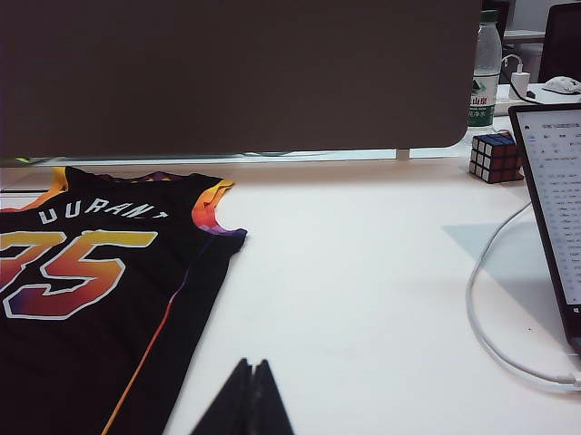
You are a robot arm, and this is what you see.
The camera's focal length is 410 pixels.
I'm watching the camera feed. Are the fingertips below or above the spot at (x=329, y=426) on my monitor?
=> In the 2D image, the fingertips are above the spot at (x=329, y=426).
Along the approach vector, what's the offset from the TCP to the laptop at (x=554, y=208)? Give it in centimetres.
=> Something like 23.4 cm.
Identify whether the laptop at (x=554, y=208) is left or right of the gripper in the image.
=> Should be right.
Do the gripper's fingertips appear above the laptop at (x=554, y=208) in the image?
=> No.
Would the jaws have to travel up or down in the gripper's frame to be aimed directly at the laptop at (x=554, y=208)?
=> Go down.
